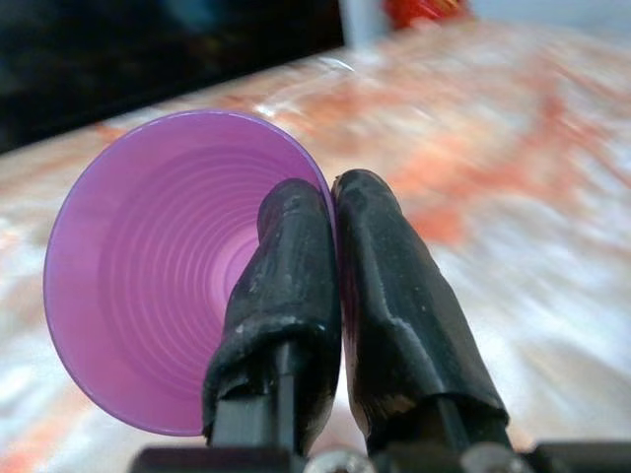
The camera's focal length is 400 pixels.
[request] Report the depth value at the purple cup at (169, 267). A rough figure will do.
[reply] Seen from the camera, the purple cup at (169, 267) lies at a depth of 5in.
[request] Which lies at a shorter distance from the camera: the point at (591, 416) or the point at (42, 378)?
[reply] Of the point at (591, 416) and the point at (42, 378), nearest the camera position is the point at (591, 416).
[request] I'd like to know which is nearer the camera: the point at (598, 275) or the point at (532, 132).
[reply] In the depth comparison of the point at (598, 275) and the point at (532, 132), the closer one is the point at (598, 275).
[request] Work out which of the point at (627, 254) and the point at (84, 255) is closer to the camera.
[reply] Between the point at (627, 254) and the point at (84, 255), the one more in the foreground is the point at (84, 255).
